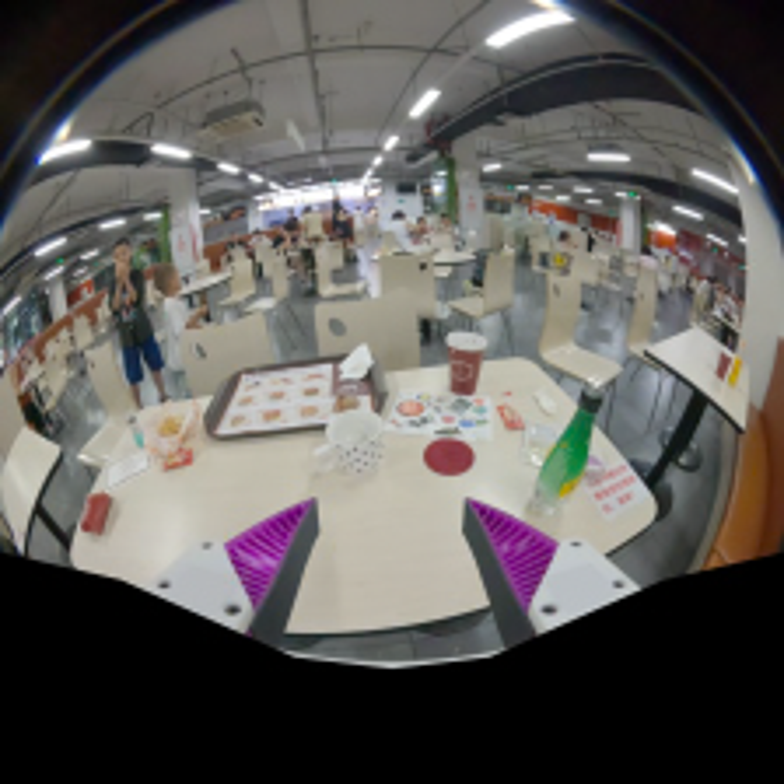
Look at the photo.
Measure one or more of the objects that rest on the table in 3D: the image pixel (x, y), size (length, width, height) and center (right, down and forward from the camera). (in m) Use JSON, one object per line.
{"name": "green bottle", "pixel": [565, 463], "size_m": [0.056, 0.041, 0.207], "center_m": [0.224, 0.100, 0.348]}

